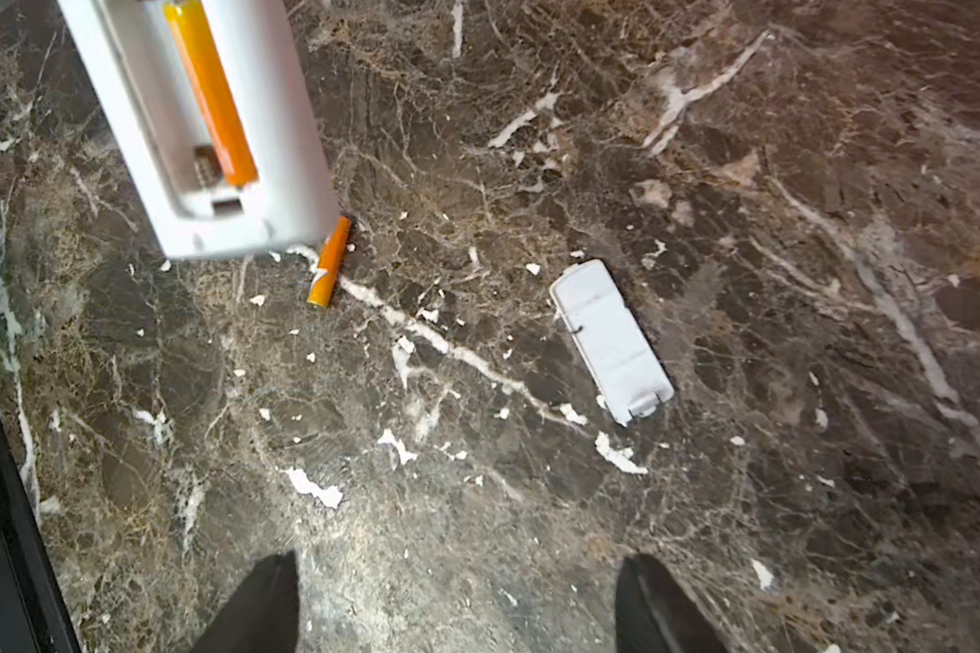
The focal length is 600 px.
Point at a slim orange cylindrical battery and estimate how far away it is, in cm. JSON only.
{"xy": [329, 262], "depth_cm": 29.6}
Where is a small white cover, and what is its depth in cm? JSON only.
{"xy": [616, 352], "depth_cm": 24.3}
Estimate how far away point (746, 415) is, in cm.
22.3
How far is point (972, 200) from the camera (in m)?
0.218
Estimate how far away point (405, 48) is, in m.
0.329
